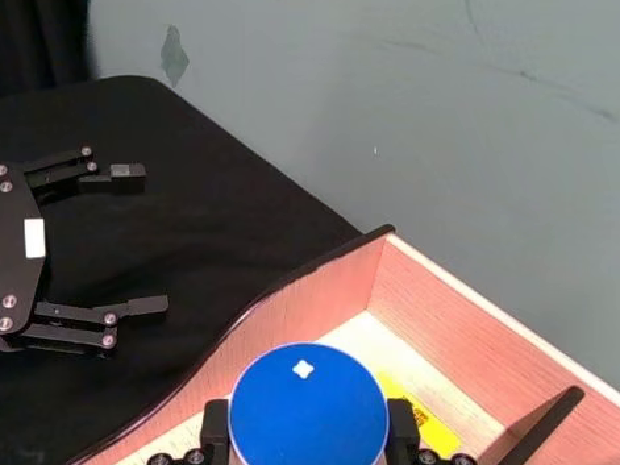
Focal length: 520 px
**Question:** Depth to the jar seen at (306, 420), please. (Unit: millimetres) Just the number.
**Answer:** 144

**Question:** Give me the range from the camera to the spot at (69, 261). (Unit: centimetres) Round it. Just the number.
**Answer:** 41

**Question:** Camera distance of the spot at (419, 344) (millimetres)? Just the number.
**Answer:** 267

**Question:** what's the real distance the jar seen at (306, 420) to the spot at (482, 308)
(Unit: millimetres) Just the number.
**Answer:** 115

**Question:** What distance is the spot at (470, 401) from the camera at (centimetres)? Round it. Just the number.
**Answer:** 25

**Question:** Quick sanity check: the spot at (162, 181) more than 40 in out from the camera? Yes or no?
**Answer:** no

